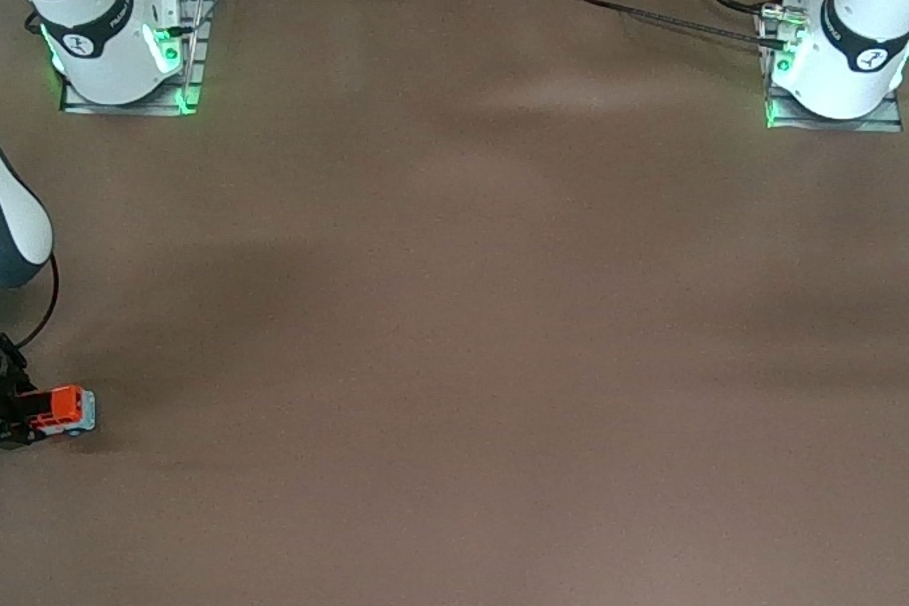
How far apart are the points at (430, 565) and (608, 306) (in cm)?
41.1
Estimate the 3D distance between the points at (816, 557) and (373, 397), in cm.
57.7
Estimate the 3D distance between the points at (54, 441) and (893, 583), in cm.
103.9
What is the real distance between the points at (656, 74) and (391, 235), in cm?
45.3
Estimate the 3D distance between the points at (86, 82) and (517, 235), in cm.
64.5
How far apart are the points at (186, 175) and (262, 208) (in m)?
0.121
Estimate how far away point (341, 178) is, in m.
1.216
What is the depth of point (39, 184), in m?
1.214
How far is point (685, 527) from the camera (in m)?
1.060
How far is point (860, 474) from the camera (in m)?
1.078
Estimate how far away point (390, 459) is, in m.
1.088
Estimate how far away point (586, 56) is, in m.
1.246
